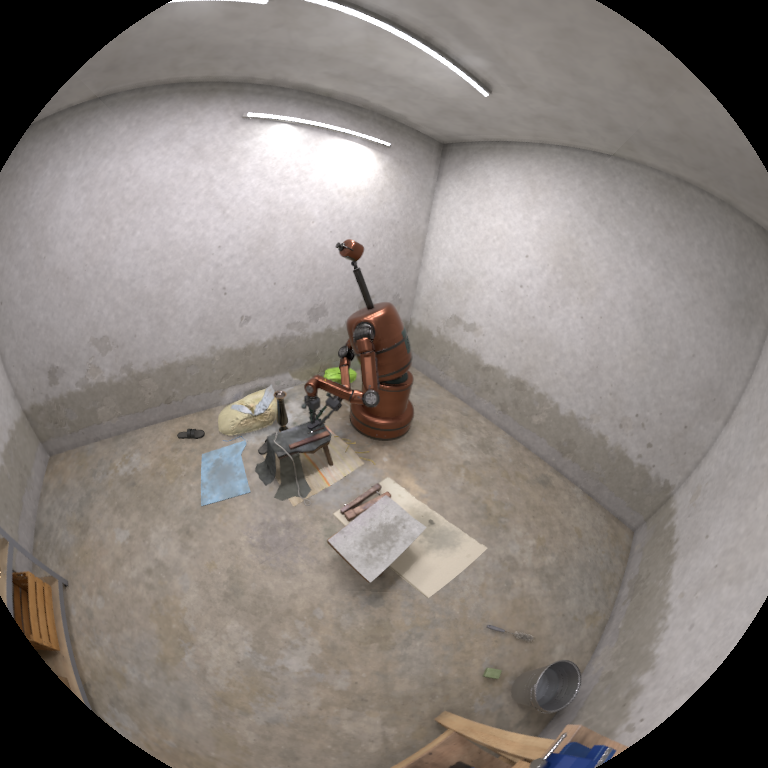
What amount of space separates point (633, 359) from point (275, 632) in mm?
2660

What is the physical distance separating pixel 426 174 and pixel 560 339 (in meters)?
1.992

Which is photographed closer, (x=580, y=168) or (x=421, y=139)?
(x=580, y=168)

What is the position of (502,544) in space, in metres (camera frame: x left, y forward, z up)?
(-0.743, 1.330, -1.006)

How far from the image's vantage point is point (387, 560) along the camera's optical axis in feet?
3.349

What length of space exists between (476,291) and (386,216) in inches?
42.26

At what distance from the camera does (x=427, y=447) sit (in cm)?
201.9

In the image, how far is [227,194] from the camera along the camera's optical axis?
122.3 cm

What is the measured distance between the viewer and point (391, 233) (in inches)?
86.80

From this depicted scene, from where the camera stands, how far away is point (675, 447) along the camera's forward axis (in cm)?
102.7

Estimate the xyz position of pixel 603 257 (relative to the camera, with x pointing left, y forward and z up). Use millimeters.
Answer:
(-1546, 1254, 891)

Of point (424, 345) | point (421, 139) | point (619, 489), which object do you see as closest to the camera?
point (619, 489)

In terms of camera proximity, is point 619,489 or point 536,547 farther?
point 619,489

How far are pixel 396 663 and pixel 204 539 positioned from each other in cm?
118.5

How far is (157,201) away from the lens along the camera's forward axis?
0.933 m

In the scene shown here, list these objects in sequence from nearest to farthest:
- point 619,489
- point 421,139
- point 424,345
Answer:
point 619,489
point 421,139
point 424,345

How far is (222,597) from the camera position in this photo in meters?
0.825

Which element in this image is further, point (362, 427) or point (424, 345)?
point (424, 345)

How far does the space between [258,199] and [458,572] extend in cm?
266.9

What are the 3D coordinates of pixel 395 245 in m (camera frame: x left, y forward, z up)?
(-0.111, 2.307, 1.334)

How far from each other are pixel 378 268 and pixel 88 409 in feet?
9.484

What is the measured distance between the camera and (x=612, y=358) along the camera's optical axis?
1400mm

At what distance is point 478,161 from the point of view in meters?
1.707
